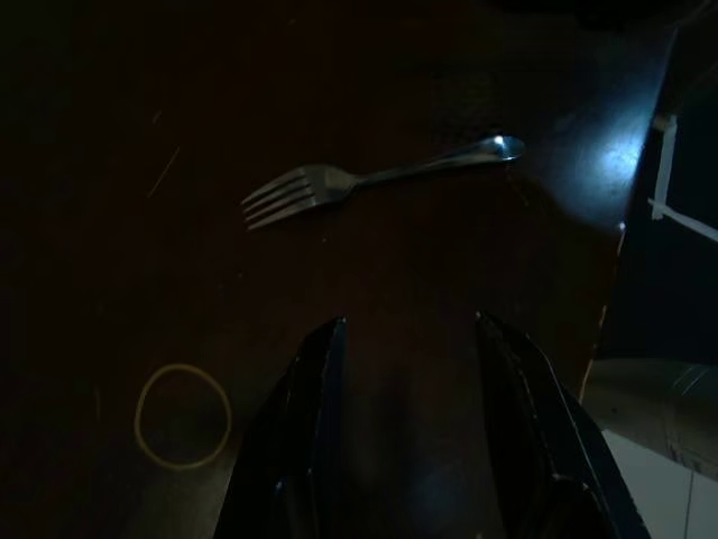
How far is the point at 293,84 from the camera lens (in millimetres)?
259

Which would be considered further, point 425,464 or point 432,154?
point 432,154

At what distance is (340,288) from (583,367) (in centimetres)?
11.6

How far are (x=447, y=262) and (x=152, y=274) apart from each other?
0.139 metres

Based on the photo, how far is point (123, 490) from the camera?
0.183 m

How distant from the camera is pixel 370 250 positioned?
22.1cm

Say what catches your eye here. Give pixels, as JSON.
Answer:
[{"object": "yellow rubber band", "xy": [183, 413]}]

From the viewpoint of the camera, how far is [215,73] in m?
0.262

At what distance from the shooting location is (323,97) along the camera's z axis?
25.6 centimetres

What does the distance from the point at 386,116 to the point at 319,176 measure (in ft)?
0.181

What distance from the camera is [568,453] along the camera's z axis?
0.069m

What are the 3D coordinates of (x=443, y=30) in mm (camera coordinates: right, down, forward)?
(50, -150, 287)

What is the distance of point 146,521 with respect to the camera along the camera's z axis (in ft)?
0.588

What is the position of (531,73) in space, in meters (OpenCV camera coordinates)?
(0.102, -0.120, 0.280)

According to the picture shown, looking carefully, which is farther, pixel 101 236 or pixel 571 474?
pixel 101 236

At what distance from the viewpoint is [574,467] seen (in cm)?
6.7

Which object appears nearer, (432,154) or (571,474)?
(571,474)

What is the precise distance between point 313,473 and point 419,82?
243 mm
